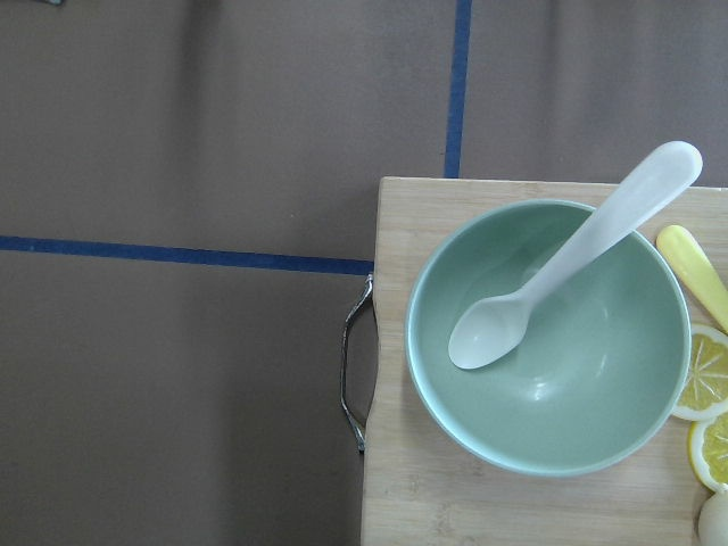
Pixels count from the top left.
Comparing the spot at pixel (515, 266) with the spot at pixel (418, 82), the nearer to the camera is the spot at pixel (515, 266).
Comparing the spot at pixel (609, 207) with the spot at pixel (479, 369), the nearer to the camera is the spot at pixel (609, 207).
The distance from the camera to the spot at pixel (537, 150) is 13.7 inches.
